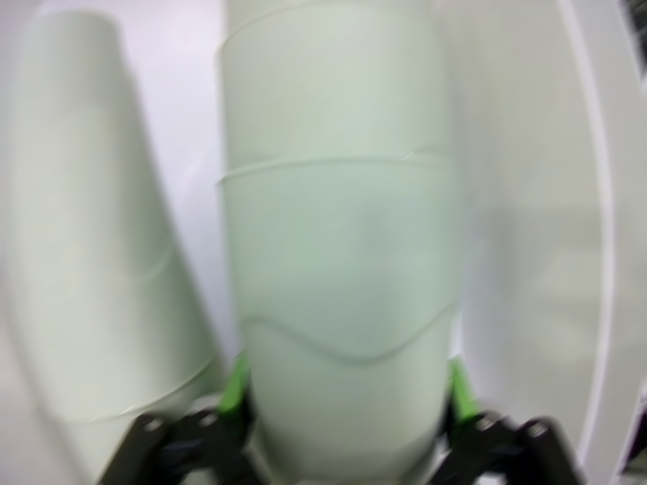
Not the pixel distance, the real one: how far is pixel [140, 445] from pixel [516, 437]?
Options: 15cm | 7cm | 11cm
11cm
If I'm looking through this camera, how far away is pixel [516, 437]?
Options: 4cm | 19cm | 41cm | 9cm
9cm
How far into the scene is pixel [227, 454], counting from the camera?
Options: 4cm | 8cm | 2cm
8cm
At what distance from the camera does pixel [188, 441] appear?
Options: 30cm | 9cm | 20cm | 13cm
9cm
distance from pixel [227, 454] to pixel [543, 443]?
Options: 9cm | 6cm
9cm
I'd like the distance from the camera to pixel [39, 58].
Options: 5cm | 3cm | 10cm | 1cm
10cm
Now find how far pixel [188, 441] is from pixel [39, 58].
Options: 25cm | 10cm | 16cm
16cm
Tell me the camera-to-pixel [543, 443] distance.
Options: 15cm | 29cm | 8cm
8cm
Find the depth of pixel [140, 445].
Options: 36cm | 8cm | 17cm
8cm
